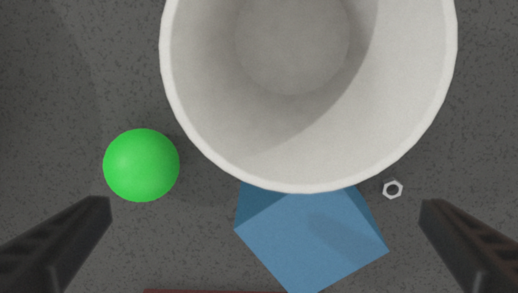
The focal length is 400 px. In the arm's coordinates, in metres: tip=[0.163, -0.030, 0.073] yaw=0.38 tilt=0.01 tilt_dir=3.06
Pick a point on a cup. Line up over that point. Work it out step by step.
Cup: pixel (306, 84)
Spot straight below the gripper: (265, 153)
Offset right in the picture ~ 0.019 m
Offset up in the picture ~ 0.014 m
Picture right, in the arm's axes = (cos(yaw), sin(yaw)) = (cos(0.38), sin(0.38)) = (0.929, 0.371)
Picture up, in the arm's axes = (-sin(yaw), cos(yaw)) = (-0.371, 0.929)
Move = offset right * picture right + offset up * picture up = 0.019 * (0.929, 0.371) + 0.014 * (-0.371, 0.929) = (0.012, 0.020) m
New position = tip + move = (0.163, -0.030) + (0.012, 0.020) = (0.175, -0.010) m
Distance to move = sqrt(0.012**2 + 0.020**2) = 0.023 m
Already lined up (within 0.02 m)? 0.023 >= 0.02, so no
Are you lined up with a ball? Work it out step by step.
Ball: pixel (141, 165)
Spot straight below the gripper: (265, 153)
Offset right in the picture ~ -0.056 m
Offset up in the picture ~ -0.018 m
Picture right, in the arm's axes = (cos(yaw), sin(yaw)) = (cos(0.38), sin(0.38)) = (0.929, 0.371)
Picture up, in the arm's axes = (-sin(yaw), cos(yaw)) = (-0.371, 0.929)
Move = offset right * picture right + offset up * picture up = -0.056 * (0.929, 0.371) + (-0.018) * (-0.371, 0.929) = (-0.045, -0.037) m
New position = tip + move = (0.163, -0.030) + (-0.045, -0.037) = (0.118, -0.067) m
Distance to move = sqrt((-0.045)**2 + (-0.037)**2) = 0.058 m
Lined up (within 0.02 m)? 0.058 >= 0.02, so no
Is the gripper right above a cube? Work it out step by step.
Cube: pixel (308, 234)
Spot straight below the gripper: (265, 153)
Offset right in the picture ~ 0.019 m
Offset up in the picture ~ -0.042 m
Picture right, in the arm's axes = (cos(yaw), sin(yaw)) = (cos(0.38), sin(0.38)) = (0.929, 0.371)
Picture up, in the arm's axes = (-sin(yaw), cos(yaw)) = (-0.371, 0.929)
Move = offset right * picture right + offset up * picture up = 0.019 * (0.929, 0.371) + (-0.042) * (-0.371, 0.929) = (0.033, -0.032) m
New position = tip + move = (0.163, -0.030) + (0.033, -0.032) = (0.196, -0.062) m
Distance to move = sqrt(0.033**2 + (-0.032)**2) = 0.046 m
Lined up (within 0.02 m)? 0.046 >= 0.02, so no
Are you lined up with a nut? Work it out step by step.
Nut: pixel (392, 193)
Spot straight below the gripper: (265, 153)
Offset right in the picture ~ 0.067 m
Offset up in the picture ~ -0.044 m
Picture right, in the arm's axes = (cos(yaw), sin(yaw)) = (cos(0.38), sin(0.38)) = (0.929, 0.371)
Picture up, in the arm's axes = (-sin(yaw), cos(yaw)) = (-0.371, 0.929)
Move = offset right * picture right + offset up * picture up = 0.067 * (0.929, 0.371) + (-0.044) * (-0.371, 0.929) = (0.079, -0.016) m
New position = tip + move = (0.163, -0.030) + (0.079, -0.016) = (0.242, -0.046) m
Distance to move = sqrt(0.079**2 + (-0.016)**2) = 0.081 m
Lined up (within 0.02 m)? 0.081 >= 0.02, so no
